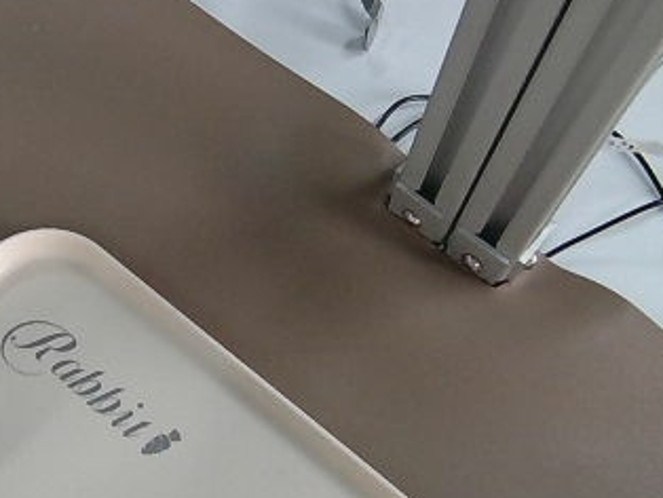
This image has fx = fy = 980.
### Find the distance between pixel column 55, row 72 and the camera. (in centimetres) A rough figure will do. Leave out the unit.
47

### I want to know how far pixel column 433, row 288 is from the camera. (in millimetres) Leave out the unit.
441

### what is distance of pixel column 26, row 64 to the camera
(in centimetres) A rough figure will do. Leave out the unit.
47

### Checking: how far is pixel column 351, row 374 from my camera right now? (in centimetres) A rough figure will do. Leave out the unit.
42

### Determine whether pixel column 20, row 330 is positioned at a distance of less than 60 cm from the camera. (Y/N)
Y

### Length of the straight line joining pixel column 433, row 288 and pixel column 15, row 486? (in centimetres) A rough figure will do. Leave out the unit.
20

